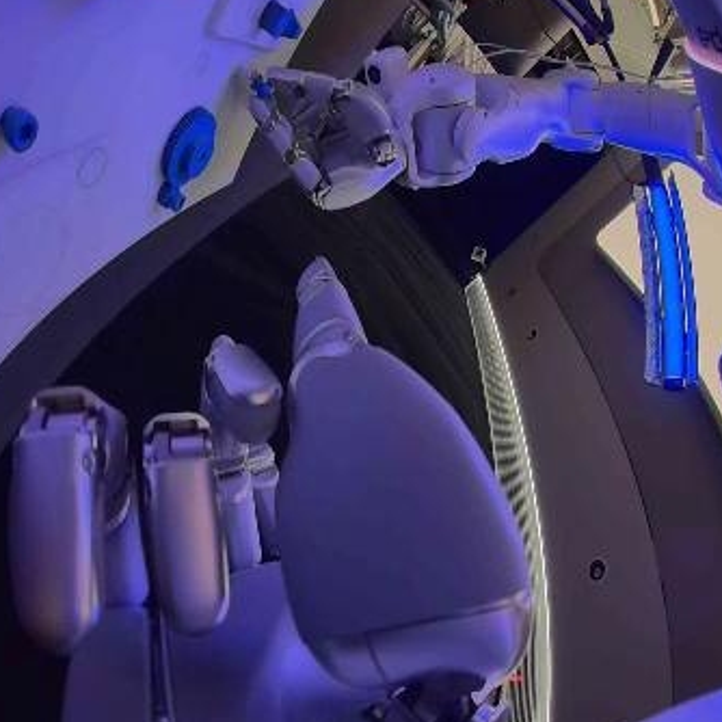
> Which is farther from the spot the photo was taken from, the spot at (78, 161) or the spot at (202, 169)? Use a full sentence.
Ranking the spot at (78, 161) and the spot at (202, 169) by depth, the farther comes out as the spot at (202, 169).
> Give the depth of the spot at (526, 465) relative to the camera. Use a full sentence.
The photo places the spot at (526, 465) at a depth of 173 cm.
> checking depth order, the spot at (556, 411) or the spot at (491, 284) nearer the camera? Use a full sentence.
Of the spot at (556, 411) and the spot at (491, 284), the shallower in depth is the spot at (556, 411).
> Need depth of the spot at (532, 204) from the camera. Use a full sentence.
The scene depth at the spot at (532, 204) is 263 cm.
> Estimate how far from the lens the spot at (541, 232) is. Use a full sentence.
From the viewpoint of this photo, the spot at (541, 232) is 263 cm away.
